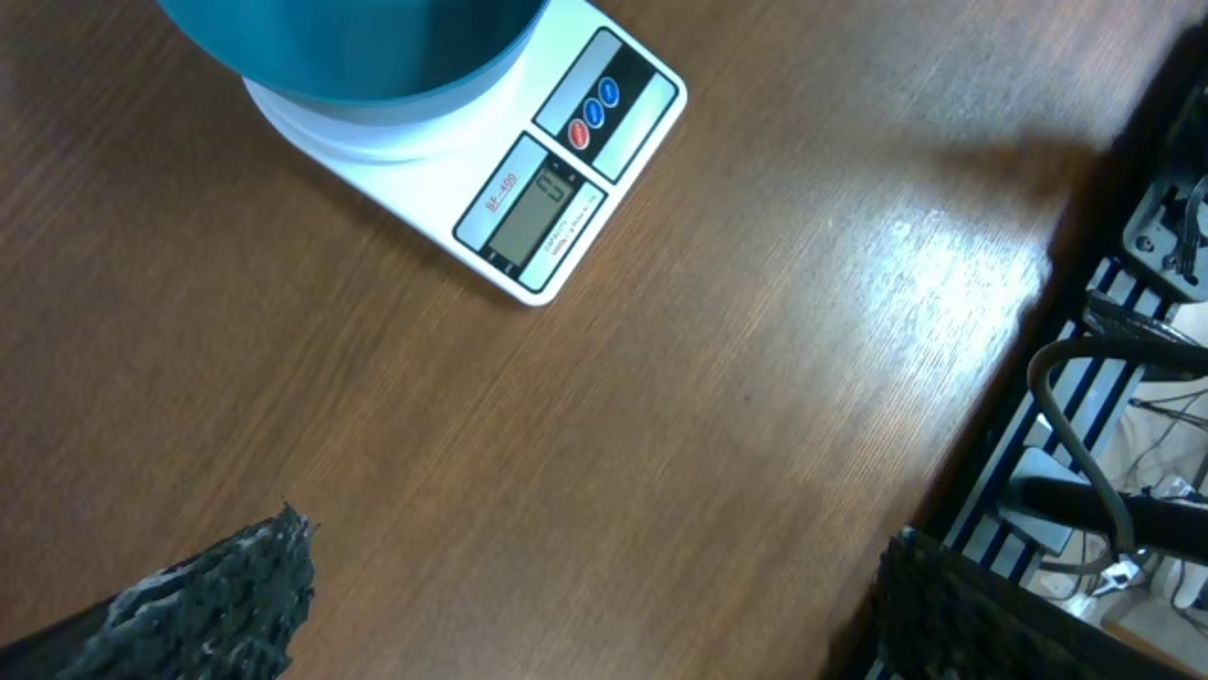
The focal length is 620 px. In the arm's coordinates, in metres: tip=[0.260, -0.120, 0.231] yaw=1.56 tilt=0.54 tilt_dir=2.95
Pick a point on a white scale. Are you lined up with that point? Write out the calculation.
White scale: pixel (501, 170)
Where the gripper would land: (555, 433)
Error right in the image ≈ -0.031 m
Error up in the image ≈ 0.138 m
Image right, in the arm's axes = (cos(yaw), sin(yaw)) = (cos(1.56), sin(1.56)) = (0.011, 1.000)
Image up, in the arm's axes = (-sin(yaw), cos(yaw)) = (-1.000, 0.011)
Move = error right × image right + error up × image up = -0.031 × (0.011, 1.000) + 0.138 × (-1.000, 0.011) = (-0.138, -0.029) m
Goal = tip + move = (0.260, -0.120) + (-0.138, -0.029) = (0.122, -0.149) m
Distance to move = √((-0.138)² + (-0.029)²) = 0.141 m
Lined up (within 0.02 m)? 0.141 ≥ 0.02, so no
